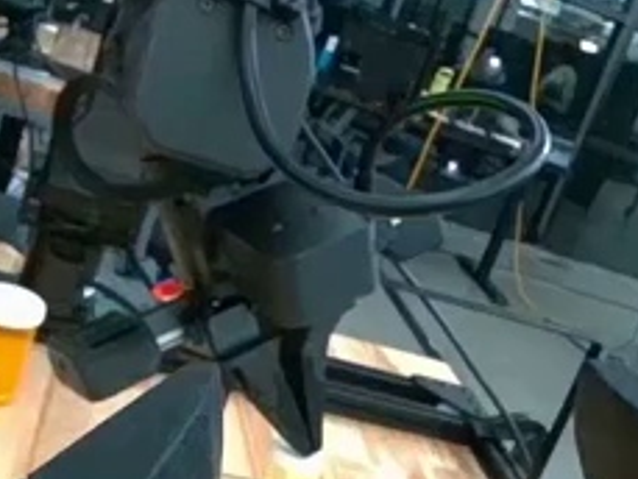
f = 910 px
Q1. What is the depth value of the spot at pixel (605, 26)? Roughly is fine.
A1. I'd estimate 480 cm.

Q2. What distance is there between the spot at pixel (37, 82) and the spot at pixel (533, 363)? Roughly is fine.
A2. I'd say 300 cm.

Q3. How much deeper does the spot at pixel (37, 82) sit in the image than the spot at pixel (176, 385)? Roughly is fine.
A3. 153 cm.

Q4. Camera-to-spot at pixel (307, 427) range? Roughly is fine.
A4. Roughly 42 cm.

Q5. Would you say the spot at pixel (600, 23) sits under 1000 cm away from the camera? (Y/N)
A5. Y.

